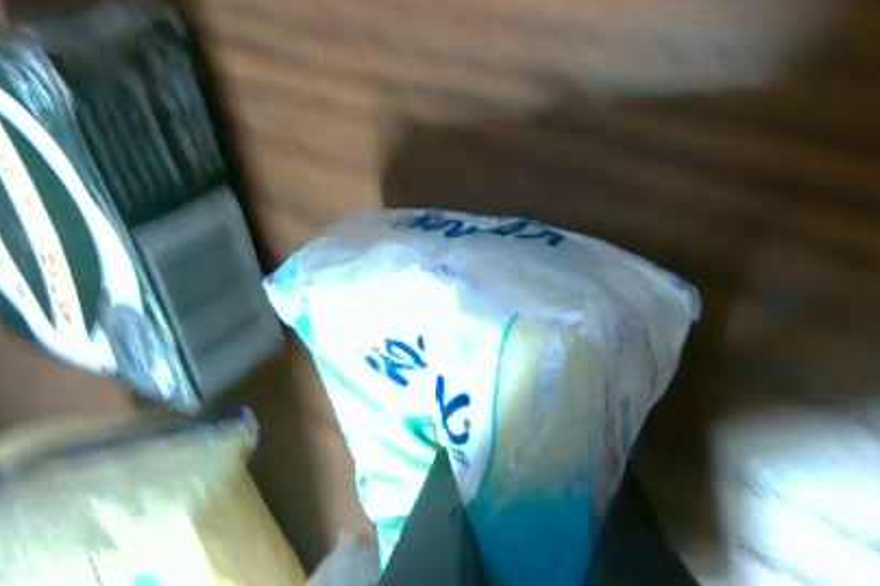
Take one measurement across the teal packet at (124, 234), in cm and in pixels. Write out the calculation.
Real span ≈ 6.5 cm
Endpoints: (11, 27), (214, 396)
Apparent span = √((214 − 11)² + (396 − 27)²) = 421 px
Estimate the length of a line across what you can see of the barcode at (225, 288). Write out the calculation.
Real span ≈ 1.6 cm
Endpoints: (167, 312), (258, 276)
Apparent span = √((258 − 167)² + (312 − 276)²) = 98 px
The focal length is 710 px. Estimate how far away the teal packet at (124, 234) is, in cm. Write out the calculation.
Depth = focal length × real span ÷ apparent span = 710 × 6.5 ÷ 421 = 11.0 cm
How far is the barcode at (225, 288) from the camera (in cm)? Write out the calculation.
Depth = focal length × real span ÷ apparent span = 710 × 1.6 ÷ 98 = 11.6 cm
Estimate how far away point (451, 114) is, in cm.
9.2
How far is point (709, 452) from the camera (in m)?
0.094
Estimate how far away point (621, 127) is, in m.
0.080
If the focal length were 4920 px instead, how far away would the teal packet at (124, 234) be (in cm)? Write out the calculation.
Depth = focal length × real span ÷ apparent span = 4920 × 6.5 ÷ 421 = 76.0 cm
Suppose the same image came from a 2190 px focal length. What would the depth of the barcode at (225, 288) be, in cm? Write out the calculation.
Depth = focal length × real span ÷ apparent span = 2190 × 1.6 ÷ 98 = 35.8 cm
